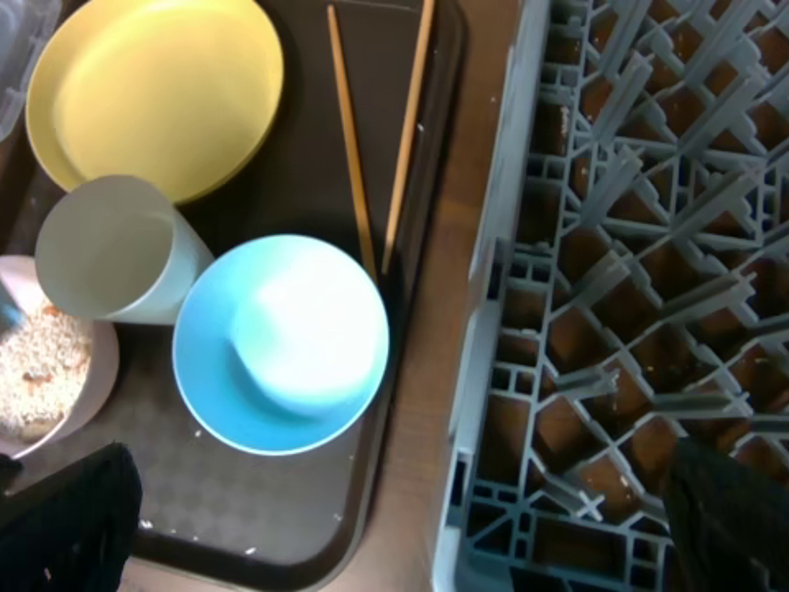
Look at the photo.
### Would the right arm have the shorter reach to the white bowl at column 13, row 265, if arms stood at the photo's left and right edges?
no

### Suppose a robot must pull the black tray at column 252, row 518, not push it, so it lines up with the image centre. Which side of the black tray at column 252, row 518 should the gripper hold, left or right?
right

